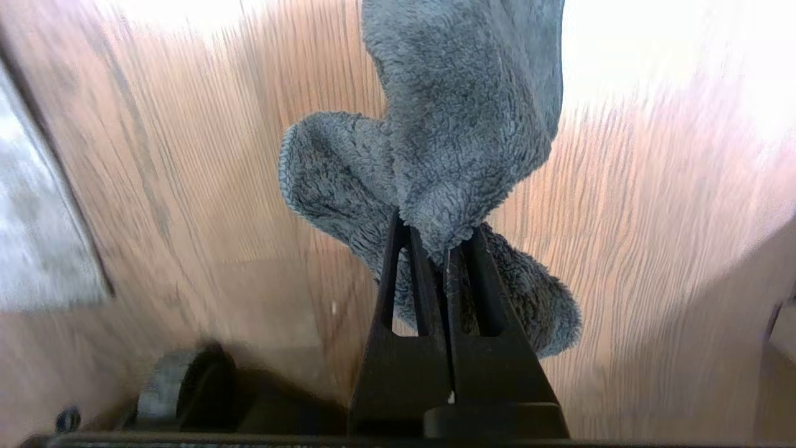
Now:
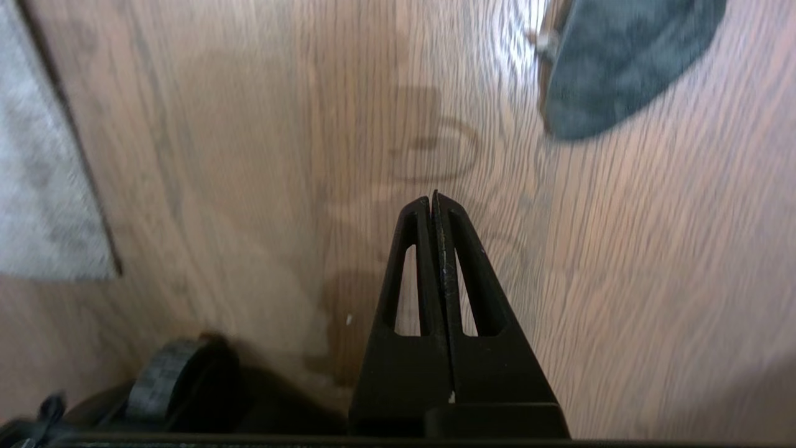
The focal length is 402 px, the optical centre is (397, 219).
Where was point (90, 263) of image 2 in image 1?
[83, 287]
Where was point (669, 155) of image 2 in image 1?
[585, 132]
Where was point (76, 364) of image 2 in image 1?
[71, 392]
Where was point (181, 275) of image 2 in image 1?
[173, 289]
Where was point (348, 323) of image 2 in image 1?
[334, 312]
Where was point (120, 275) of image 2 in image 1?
[113, 296]
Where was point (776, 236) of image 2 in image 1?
[676, 189]
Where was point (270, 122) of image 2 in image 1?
[246, 137]
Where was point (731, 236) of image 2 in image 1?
[643, 193]
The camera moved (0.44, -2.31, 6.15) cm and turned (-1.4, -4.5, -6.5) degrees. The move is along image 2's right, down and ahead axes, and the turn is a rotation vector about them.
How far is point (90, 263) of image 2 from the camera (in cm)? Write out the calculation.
In image 1: (83, 287)
Lens distortion: small
With the camera's turn undone = (83, 287) rotated by (1.4, 4.5, 6.5) degrees = (127, 241)
Parallax in x = 127 - 90 = 37 px
Pixels from centre = 127 - 397 = -270 px
Depth = (focal length * move right - pixels from centre * move ahead) / parallax = (402 * 0.44 - (-270) * 6.15) / 37 = (176.88 - (-1660.5)) / 37 = 1837.38 / 37 = 49.7 cm
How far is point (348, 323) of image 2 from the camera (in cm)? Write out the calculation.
In image 1: (334, 312)
Lens distortion: small
With the camera's turn undone = (334, 312) rotated by (1.4, 4.5, 6.5) degrees = (357, 295)
Parallax in y = 295 - 323 = -28 px
Pixels from centre = 295 - 219 = 76 px
Depth = (focal length * move down - pixels from centre * move ahead) / parallax = (402 * (-2.31) - 76 * 6.15) / (-28) = (-928.62 - 467.4) / (-28) = -1396.02 / (-28) = 49.9 cm
